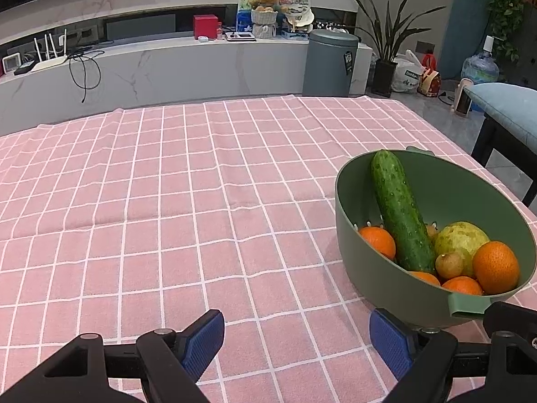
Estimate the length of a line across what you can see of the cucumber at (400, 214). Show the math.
Real size ~ 3.5 cm
Edges: (383, 220), (418, 208)
Size in pixels = sqrt((418 - 383)**2 + (220 - 208)**2) = 37 px
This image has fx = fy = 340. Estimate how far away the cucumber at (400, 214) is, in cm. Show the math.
Distance = focal length * real size / size in pixels = 340 * 3.5 / 37 = 32.2 cm
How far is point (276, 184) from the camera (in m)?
0.412
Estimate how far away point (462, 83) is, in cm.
189.4
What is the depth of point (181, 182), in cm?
39.8
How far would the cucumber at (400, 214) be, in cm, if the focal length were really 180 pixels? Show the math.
Distance = focal length * real size / size in pixels = 180 * 3.5 / 37 = 17.0 cm
